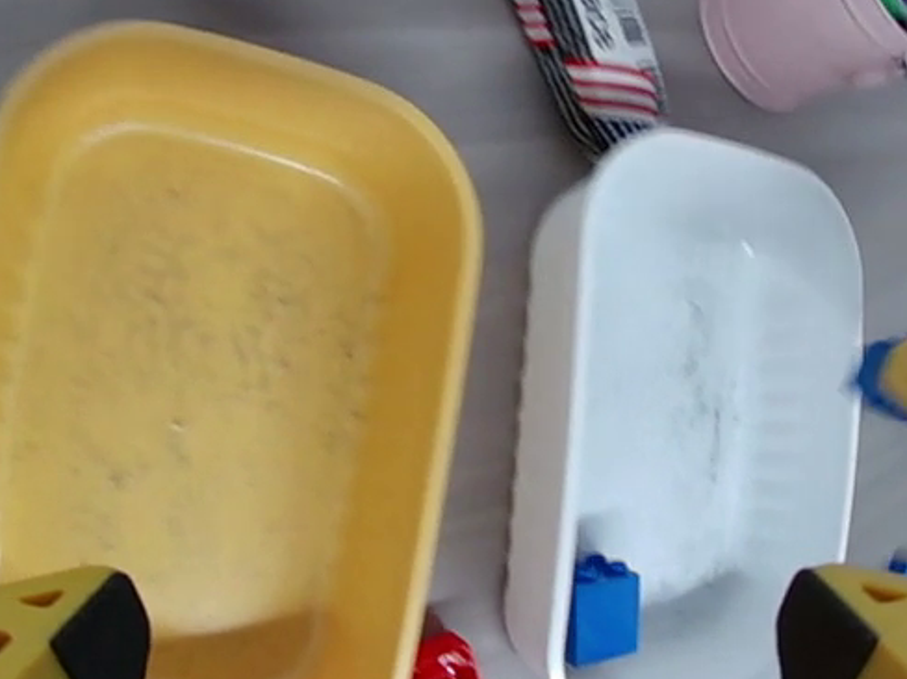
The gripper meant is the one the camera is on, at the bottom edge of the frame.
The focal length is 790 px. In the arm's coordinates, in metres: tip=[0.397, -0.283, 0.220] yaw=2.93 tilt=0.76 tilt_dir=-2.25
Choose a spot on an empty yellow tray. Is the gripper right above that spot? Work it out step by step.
Empty yellow tray: pixel (193, 323)
Where the gripper would land: (221, 474)
Offset right in the image ≈ -0.012 m
Offset up in the image ≈ 0.056 m
Image right, in the arm's axes = (cos(yaw), sin(yaw)) = (cos(2.93), sin(2.93)) = (-0.978, 0.210)
Image up, in the arm's axes = (-sin(yaw), cos(yaw)) = (-0.210, -0.978)
Move = offset right · image right + offset up · image up = -0.012 · (-0.978, 0.210) + 0.056 · (-0.210, -0.978) = (0.000, -0.057) m
Target = tip + move = (0.397, -0.283) + (0.000, -0.057) = (0.397, -0.340) m
Distance to move = √(0.000² + (-0.057)²) = 0.057 m
Lined up (within 0.02 m)? 0.057 ≥ 0.02, so no
